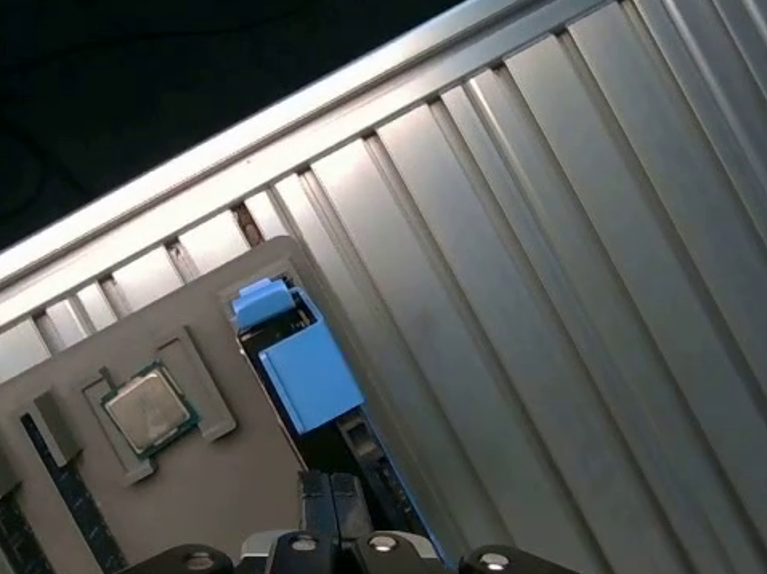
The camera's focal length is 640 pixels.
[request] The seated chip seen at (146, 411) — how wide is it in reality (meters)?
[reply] about 0.035 meters
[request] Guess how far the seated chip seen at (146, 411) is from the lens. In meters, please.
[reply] about 0.315 meters
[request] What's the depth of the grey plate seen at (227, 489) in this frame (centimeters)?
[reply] about 32.7 centimeters
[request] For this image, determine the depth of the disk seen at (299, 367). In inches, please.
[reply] about 7.0 inches
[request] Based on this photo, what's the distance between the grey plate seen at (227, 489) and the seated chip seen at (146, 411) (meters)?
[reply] about 0.060 meters
